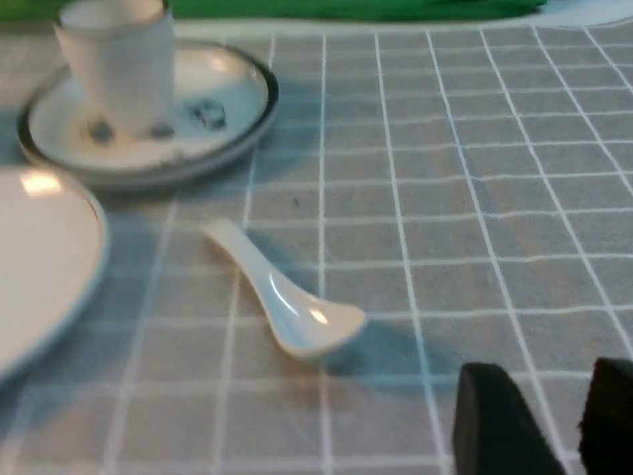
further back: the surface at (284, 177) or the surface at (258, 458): the surface at (284, 177)
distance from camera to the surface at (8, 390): 30.0 cm
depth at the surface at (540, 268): 33.5 cm
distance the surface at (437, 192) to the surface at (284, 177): 10.4 cm
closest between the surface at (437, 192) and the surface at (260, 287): the surface at (260, 287)
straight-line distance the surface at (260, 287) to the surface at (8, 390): 13.2 cm
